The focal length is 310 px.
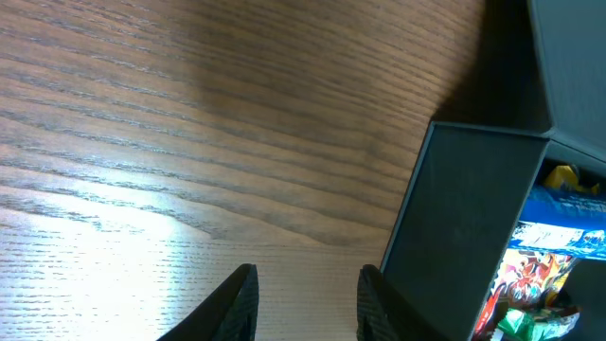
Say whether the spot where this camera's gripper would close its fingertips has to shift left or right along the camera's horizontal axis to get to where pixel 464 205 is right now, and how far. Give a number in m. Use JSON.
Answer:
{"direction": "right", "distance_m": 0.098}

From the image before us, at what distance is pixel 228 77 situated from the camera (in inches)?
6.69

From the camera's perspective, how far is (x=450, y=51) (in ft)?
0.709

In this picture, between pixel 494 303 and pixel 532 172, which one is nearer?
pixel 532 172

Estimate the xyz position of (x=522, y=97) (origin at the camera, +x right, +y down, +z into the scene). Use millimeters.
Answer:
(178, -61, 251)

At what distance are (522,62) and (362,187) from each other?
0.546ft

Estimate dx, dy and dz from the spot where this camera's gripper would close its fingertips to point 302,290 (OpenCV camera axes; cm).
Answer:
(-0.2, 5.2, 12.5)

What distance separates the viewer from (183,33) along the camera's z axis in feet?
0.516

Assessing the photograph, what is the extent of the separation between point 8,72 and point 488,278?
0.841 ft

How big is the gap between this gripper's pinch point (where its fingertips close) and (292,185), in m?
0.106

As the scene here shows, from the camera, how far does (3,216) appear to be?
0.149 metres

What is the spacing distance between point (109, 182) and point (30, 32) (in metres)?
0.075

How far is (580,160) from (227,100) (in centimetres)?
22.2

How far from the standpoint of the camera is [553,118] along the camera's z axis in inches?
5.95

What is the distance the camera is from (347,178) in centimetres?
21.1

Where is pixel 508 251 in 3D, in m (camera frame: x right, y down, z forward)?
(0.139, 0.055, 0.209)

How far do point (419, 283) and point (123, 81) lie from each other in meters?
0.214

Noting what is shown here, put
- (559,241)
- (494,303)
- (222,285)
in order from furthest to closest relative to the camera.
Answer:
(494,303), (559,241), (222,285)

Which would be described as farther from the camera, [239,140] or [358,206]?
[358,206]

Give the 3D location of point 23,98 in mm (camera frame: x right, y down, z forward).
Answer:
(-131, -34, 141)

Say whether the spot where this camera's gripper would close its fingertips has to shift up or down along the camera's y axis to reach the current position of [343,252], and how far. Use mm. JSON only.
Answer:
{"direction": "down", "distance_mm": 26}

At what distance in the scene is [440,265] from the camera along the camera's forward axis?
19.4 centimetres

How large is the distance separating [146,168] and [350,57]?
0.447 ft

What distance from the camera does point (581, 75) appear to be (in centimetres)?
17.7

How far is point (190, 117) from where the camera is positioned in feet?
0.552

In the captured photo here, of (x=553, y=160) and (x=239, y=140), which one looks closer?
(x=239, y=140)

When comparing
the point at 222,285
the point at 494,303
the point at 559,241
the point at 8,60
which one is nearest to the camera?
the point at 222,285
